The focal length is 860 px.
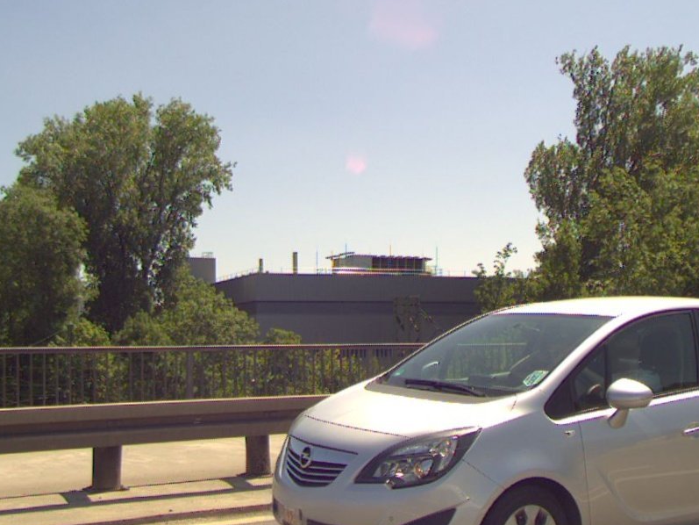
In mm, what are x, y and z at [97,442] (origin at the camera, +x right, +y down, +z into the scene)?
(-1934, 1325, 6487)

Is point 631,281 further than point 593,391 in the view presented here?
Yes

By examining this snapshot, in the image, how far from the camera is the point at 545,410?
15.1ft

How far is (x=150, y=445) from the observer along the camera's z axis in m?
8.16

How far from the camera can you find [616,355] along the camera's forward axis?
4936mm

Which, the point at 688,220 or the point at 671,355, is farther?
the point at 688,220

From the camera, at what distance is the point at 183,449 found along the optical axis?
819 cm

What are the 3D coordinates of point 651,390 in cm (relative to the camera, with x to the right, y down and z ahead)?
(171, 70, 496)

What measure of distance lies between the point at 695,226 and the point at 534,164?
26.2 meters

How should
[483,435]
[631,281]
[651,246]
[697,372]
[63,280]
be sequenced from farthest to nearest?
[63,280] → [631,281] → [651,246] → [697,372] → [483,435]

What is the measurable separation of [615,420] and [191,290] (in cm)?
6074

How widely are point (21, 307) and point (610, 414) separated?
262 ft

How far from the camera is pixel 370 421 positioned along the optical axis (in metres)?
4.98

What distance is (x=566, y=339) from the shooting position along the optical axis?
21.7ft

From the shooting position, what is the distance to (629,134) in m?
72.5

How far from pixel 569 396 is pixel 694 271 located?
52.9 metres

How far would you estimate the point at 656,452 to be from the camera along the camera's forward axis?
4940 millimetres

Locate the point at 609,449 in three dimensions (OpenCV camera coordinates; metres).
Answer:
(1.41, 0.97, 4.70)

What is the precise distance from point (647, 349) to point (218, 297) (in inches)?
2346

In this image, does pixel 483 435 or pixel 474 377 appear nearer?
pixel 483 435

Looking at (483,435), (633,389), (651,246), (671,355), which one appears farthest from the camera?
(651,246)

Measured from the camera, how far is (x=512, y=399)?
4.62 metres

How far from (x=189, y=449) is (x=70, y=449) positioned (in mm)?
1110
